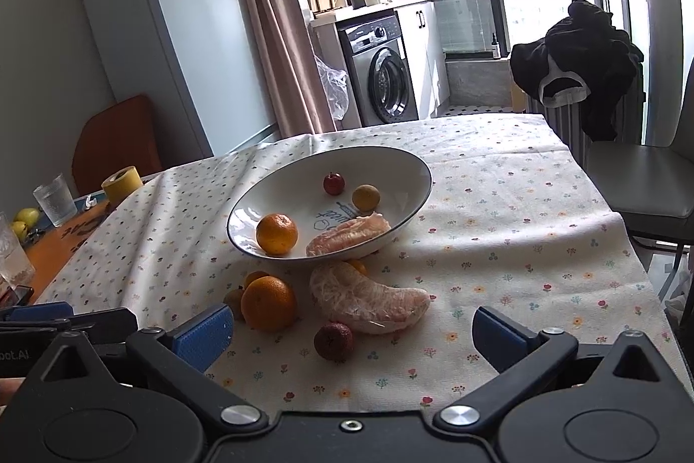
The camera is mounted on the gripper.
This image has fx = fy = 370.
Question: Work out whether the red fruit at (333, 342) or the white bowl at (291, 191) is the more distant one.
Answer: the white bowl

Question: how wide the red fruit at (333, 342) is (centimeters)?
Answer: 3 centimeters

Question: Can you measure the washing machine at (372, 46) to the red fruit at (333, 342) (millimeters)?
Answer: 1854 millimeters

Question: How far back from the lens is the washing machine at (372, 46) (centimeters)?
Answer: 181 centimeters

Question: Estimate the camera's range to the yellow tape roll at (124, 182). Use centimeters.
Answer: 62 centimeters

